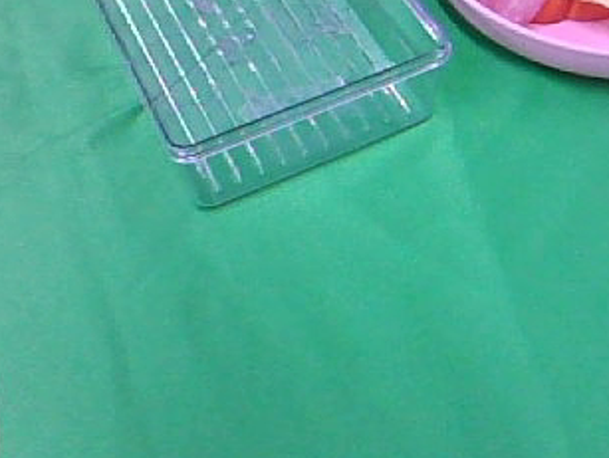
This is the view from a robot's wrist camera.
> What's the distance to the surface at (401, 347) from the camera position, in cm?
39.9 cm from the camera.
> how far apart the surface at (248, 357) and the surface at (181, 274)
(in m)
That's roughly 0.051 m.
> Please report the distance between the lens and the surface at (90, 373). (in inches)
Estimated at 15.9 in.
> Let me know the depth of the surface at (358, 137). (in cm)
Maybe 45.4 cm.
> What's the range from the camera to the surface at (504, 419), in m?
Looks like 0.378 m.
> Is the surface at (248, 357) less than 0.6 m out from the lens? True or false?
true
